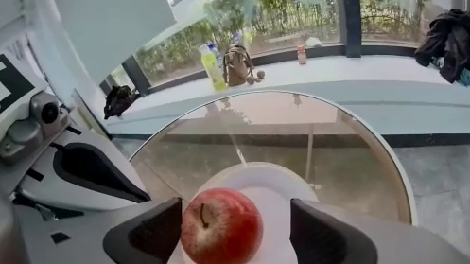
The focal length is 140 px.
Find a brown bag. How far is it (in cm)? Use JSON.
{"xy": [235, 63], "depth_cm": 64.8}
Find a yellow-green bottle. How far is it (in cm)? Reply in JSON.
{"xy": [212, 65], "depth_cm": 66.5}
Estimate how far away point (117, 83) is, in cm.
179.6
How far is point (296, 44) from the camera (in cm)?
75.7
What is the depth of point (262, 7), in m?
0.68
